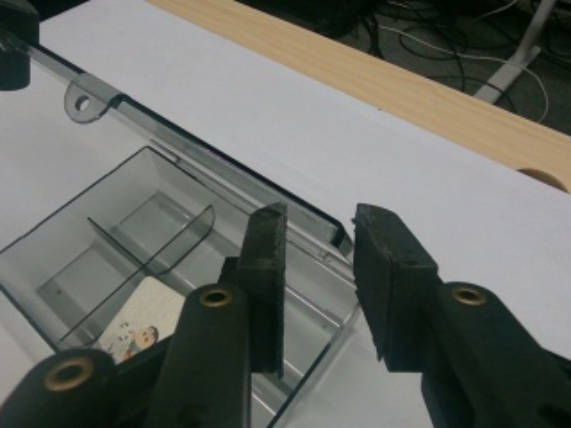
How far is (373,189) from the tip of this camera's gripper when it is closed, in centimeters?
19.9

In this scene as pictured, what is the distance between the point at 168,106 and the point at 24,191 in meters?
0.141

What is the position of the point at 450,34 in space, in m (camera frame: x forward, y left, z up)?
(1.524, -0.655, 0.712)

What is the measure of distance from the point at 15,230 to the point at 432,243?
0.998 feet

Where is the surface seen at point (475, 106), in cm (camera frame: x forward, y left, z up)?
(38.5, -19.0, 10.8)

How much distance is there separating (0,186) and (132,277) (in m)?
0.170

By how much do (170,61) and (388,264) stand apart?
0.398 meters

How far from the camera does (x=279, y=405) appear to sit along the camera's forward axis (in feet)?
0.698

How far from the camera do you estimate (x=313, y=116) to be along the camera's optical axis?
0.350 meters

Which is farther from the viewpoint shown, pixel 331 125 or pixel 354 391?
pixel 331 125

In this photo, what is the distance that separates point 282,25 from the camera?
1.570ft

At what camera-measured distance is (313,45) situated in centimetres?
45.2

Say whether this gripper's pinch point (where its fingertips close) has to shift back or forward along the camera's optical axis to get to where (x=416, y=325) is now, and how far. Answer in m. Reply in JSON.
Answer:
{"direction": "back", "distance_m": 0.037}

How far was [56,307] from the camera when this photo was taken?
0.250 meters

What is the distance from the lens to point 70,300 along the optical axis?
25.3 cm

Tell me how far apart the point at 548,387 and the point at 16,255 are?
0.266m

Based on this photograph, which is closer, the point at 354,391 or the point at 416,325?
the point at 416,325

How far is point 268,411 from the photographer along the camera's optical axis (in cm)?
21.2

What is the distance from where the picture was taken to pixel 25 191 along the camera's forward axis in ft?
1.011

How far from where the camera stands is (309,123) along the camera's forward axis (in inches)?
13.59

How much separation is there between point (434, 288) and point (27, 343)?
0.846 ft

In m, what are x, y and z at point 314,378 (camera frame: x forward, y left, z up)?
(0.222, -0.017, -0.094)

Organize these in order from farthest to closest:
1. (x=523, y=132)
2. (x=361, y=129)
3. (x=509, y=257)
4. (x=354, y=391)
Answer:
(x=523, y=132) > (x=361, y=129) > (x=509, y=257) > (x=354, y=391)

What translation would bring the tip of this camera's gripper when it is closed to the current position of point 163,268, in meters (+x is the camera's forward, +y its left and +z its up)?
(0.143, 0.089, -0.029)

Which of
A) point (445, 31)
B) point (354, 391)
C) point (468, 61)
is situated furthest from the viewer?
point (445, 31)

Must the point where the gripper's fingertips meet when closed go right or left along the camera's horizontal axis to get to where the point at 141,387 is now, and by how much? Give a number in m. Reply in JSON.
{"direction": "left", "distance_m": 0.033}
